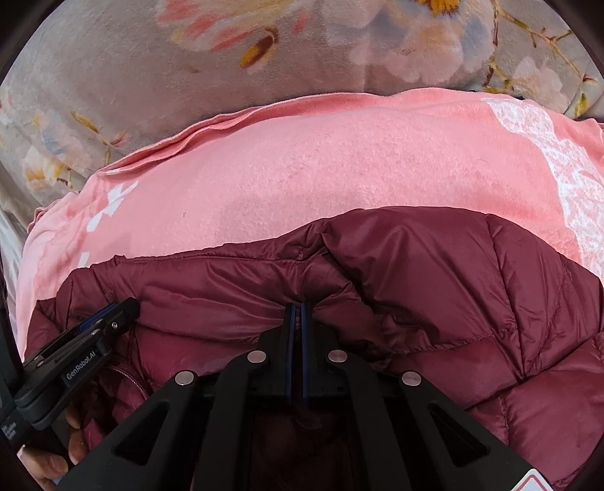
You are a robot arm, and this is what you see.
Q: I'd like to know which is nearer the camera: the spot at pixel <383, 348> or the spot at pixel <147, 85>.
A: The spot at pixel <383, 348>.
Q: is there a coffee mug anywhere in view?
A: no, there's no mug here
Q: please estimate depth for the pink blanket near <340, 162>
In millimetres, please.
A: Approx. 146 millimetres.
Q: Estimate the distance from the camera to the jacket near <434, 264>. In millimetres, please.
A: Approx. 82 millimetres.
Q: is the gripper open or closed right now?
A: it looks closed, or nearly so, with the two fingertips right next to each other.
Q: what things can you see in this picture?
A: there's a maroon puffer jacket, a pink cloth with white patterns, a grayish floral fabric behind it, a black gripper, and part of someone's hand.
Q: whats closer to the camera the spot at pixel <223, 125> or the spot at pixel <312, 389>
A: The spot at pixel <312, 389>.
